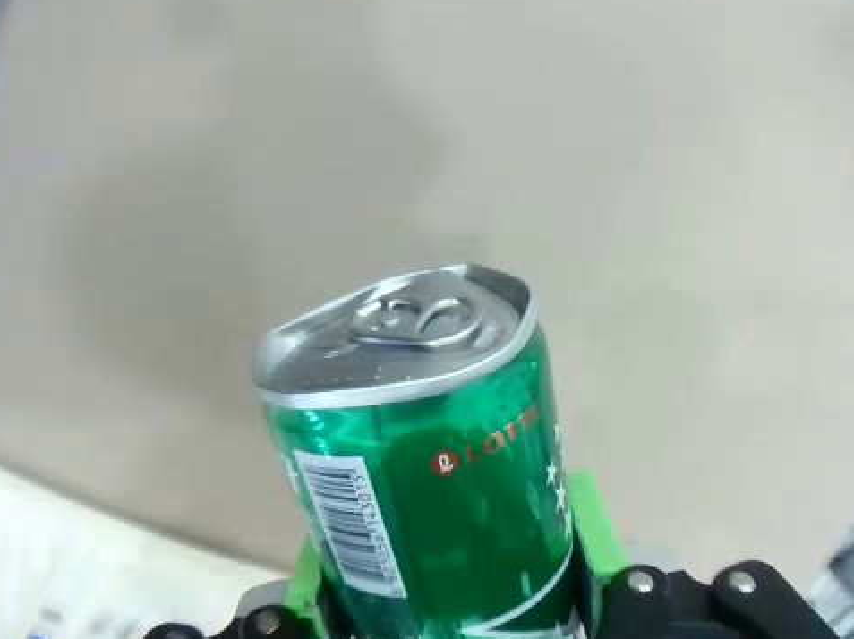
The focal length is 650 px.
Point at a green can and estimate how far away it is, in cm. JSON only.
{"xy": [409, 394], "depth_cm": 9.4}
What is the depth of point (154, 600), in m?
0.253
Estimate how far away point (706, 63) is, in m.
0.271
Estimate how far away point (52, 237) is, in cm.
24.5
